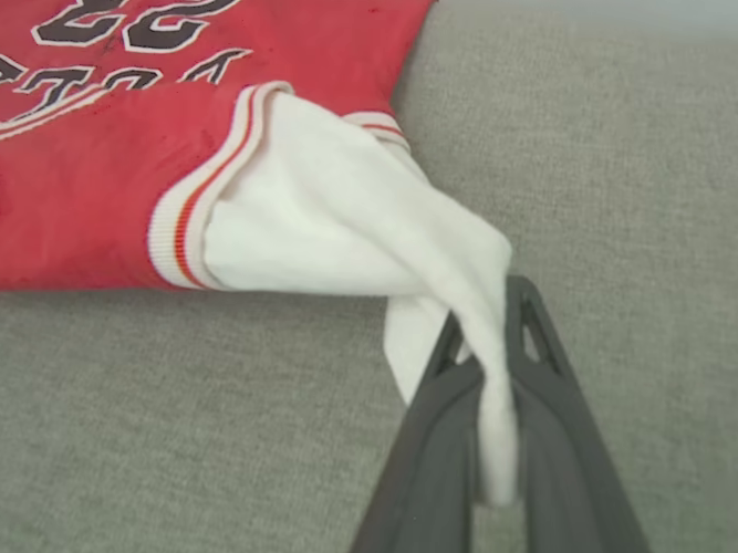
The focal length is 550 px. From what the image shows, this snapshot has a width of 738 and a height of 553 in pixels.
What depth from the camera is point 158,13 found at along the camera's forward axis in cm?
29.3

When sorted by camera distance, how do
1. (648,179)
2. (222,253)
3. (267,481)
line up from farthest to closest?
1. (648,179)
2. (267,481)
3. (222,253)

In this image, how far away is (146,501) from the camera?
16.3 centimetres

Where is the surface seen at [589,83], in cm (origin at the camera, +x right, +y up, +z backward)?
(9.6, 8.5, -22.0)

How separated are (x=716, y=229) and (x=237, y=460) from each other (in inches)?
6.84

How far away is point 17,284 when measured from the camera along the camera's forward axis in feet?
0.592

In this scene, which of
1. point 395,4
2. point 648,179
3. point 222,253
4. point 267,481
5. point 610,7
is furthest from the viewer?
point 610,7

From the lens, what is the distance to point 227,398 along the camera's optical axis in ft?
0.566

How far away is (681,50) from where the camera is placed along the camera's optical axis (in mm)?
226

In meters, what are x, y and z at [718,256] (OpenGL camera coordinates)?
(0.120, 0.007, -0.166)

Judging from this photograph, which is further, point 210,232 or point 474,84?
point 474,84

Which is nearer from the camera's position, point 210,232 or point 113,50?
point 210,232

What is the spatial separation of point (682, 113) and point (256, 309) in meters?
0.184

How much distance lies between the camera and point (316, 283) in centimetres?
12.6

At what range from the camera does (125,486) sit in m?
0.166

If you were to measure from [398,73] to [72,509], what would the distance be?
0.630 ft

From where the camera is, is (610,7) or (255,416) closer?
(255,416)

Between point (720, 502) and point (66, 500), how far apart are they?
0.593 feet

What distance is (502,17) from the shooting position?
0.254 metres

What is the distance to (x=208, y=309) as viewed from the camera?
189 mm

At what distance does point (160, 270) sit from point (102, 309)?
6.3 centimetres

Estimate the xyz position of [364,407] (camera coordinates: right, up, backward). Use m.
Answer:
(-0.001, -0.038, -0.163)

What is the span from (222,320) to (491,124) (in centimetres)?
12.5
